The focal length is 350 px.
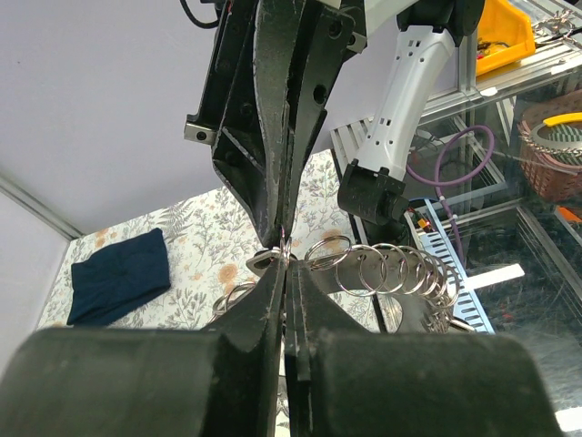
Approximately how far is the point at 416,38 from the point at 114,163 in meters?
0.680

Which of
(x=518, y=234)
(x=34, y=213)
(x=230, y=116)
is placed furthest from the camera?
(x=34, y=213)

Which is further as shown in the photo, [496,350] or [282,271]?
[282,271]

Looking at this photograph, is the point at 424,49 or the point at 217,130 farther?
the point at 424,49

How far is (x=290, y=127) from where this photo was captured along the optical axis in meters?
0.174

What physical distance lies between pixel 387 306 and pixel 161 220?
559mm

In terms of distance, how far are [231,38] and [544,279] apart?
0.491 metres

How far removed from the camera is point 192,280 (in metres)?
0.679

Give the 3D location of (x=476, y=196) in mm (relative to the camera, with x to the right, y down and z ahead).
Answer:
(300, -45, 574)

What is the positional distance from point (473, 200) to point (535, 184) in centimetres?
9.5

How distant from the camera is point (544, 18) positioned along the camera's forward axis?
786mm

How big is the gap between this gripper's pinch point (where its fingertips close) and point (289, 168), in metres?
0.049

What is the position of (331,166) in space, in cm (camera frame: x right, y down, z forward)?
(7.9, -11.9, 73.7)

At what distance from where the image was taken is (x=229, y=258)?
68.1 cm

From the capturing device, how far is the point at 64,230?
91.6cm

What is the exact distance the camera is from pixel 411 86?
0.450 m

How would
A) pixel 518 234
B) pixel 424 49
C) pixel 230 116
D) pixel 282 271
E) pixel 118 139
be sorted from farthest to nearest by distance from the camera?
pixel 118 139
pixel 518 234
pixel 424 49
pixel 230 116
pixel 282 271

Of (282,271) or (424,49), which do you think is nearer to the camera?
(282,271)

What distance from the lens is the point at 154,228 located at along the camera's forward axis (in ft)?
2.684

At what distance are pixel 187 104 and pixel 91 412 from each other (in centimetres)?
76.7

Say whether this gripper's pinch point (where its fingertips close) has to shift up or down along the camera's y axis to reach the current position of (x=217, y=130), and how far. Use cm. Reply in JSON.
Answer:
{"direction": "up", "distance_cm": 7.5}

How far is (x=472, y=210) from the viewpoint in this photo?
22.10 inches

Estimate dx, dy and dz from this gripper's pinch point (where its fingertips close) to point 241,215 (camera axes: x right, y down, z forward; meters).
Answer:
(-0.105, -0.036, 0.593)

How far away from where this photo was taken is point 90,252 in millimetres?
851

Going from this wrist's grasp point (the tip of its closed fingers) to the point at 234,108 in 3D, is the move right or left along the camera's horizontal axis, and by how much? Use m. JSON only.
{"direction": "left", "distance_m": 0.029}

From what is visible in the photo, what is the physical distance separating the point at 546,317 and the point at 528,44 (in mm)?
564

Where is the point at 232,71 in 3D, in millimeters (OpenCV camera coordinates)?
(-33, -83, 191)
